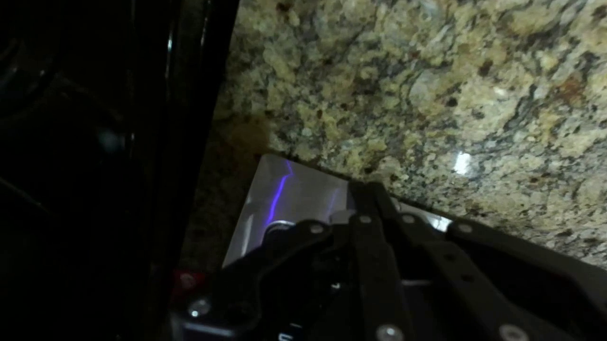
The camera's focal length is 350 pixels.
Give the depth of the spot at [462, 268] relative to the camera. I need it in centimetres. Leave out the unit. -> 9.3
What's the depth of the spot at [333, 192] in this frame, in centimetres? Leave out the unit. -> 19.1
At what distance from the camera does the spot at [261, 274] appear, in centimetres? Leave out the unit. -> 9.7
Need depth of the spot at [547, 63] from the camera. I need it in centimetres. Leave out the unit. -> 19.2
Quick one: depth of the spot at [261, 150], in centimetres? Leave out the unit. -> 25.6
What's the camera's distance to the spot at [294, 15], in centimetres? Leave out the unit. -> 19.1
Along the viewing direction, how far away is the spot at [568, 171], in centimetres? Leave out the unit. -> 23.5
